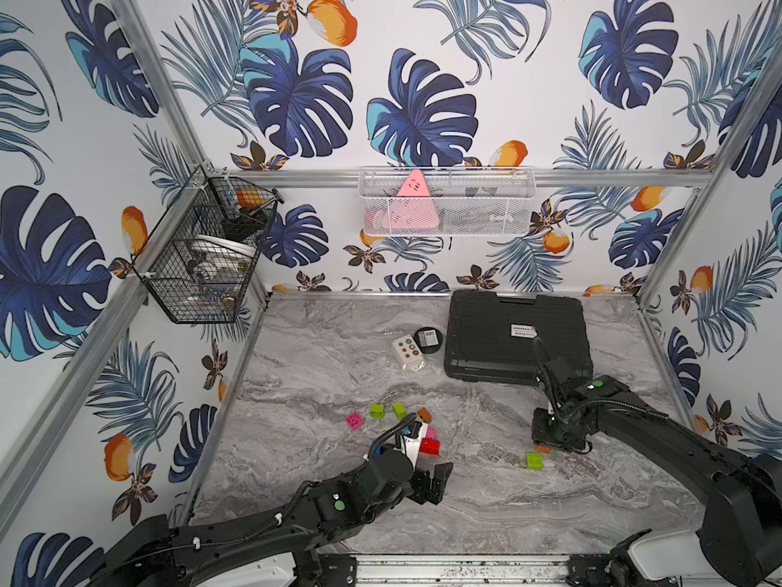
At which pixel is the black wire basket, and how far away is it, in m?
(197, 269), 0.850 m
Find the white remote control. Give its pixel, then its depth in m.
(407, 350), 1.063 m
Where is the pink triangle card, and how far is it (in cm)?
(413, 207), 92.5 cm
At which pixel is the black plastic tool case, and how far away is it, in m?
(547, 337), 1.049 m
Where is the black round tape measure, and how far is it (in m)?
(428, 339), 1.108 m
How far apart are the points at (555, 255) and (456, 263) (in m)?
0.288
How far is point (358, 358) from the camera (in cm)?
109.6
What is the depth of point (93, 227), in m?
0.647
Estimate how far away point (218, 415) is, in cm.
103.7
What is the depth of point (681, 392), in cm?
108.6
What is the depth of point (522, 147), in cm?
91.3
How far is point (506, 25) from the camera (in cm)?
73.5
